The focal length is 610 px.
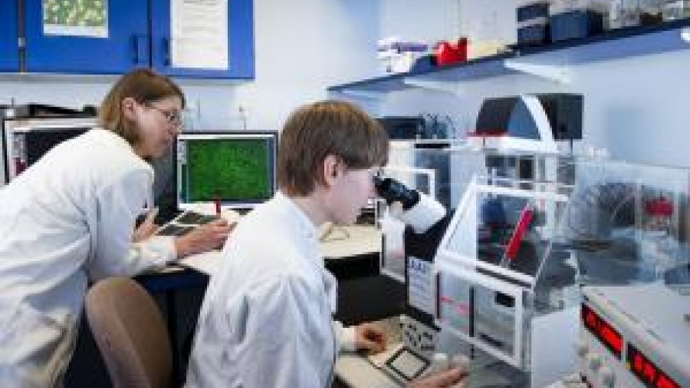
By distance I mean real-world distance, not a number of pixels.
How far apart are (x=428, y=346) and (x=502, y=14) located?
5.51 feet

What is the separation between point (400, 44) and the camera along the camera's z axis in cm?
280

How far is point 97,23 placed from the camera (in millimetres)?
2596

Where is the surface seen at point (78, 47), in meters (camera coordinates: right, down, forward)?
(-1.13, -0.62, 2.57)

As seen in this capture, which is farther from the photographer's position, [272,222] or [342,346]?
[342,346]

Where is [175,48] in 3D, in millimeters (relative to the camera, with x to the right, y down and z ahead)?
(-769, -659, 2752)

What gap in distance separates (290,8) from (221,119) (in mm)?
732

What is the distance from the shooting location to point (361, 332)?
4.58 feet

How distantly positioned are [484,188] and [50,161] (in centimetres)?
111

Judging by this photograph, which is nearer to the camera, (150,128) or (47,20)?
(150,128)

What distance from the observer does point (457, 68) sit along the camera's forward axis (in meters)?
2.36

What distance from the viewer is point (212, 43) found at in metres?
2.83

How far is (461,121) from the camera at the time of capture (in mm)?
2783

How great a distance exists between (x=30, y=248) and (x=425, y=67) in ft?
5.52

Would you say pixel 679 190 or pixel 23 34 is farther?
pixel 23 34

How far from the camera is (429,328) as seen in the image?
1344 millimetres

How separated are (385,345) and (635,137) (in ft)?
3.86

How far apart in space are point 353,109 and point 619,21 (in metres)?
1.00

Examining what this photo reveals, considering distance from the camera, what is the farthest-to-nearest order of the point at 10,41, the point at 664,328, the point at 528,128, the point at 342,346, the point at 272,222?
1. the point at 10,41
2. the point at 528,128
3. the point at 342,346
4. the point at 272,222
5. the point at 664,328

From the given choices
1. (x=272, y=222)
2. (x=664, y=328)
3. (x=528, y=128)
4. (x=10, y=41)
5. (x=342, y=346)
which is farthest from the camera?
(x=10, y=41)

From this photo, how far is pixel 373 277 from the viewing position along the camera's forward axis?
206cm

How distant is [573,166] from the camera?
4.09 feet

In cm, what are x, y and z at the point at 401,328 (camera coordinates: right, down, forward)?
(14, 32, 144)
